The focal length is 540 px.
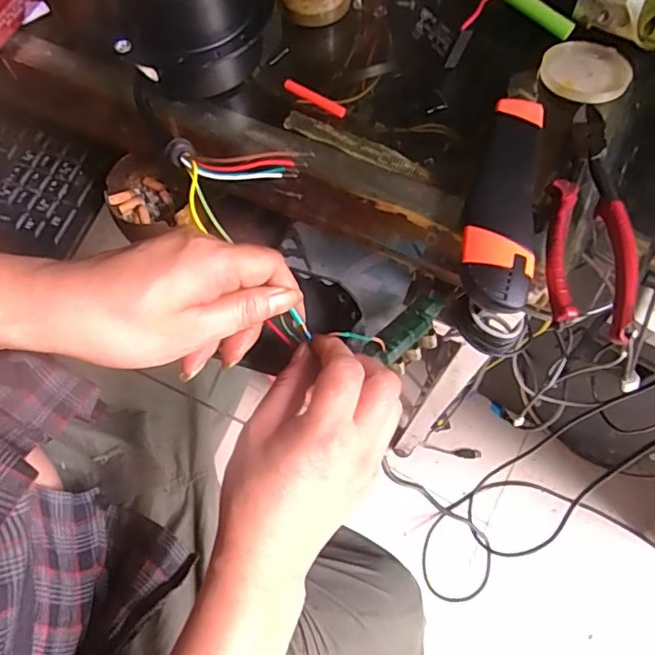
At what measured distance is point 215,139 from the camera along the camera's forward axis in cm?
35.6

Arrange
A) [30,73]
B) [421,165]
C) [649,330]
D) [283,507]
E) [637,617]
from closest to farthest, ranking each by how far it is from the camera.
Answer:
[283,507]
[421,165]
[30,73]
[649,330]
[637,617]

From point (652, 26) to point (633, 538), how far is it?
1.029 m

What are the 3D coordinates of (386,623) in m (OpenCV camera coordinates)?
(0.052, 0.260, 0.475)

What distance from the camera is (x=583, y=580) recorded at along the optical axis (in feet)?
3.399

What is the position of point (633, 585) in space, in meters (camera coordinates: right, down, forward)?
(0.591, 0.499, 1.042)

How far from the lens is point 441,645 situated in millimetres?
1034

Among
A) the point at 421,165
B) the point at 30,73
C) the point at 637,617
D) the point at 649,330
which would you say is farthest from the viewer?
the point at 637,617

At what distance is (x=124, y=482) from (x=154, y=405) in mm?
123

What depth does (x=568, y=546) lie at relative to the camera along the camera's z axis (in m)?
1.050

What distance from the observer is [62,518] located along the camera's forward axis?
0.390 metres

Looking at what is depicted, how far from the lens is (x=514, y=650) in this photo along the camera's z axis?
3.324ft

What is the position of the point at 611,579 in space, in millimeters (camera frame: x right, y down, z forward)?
(548, 486, 1041)

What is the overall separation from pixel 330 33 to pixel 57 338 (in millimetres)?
283

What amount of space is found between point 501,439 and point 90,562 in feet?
2.873

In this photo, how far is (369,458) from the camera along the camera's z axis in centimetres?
32.0

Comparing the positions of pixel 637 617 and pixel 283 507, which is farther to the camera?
pixel 637 617

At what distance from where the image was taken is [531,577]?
1.043m

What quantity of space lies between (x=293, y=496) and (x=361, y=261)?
0.220 meters

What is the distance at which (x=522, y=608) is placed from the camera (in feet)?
3.395

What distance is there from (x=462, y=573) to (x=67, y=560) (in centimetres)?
83.9

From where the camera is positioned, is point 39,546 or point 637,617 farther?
point 637,617

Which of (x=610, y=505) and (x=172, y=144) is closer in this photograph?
(x=172, y=144)
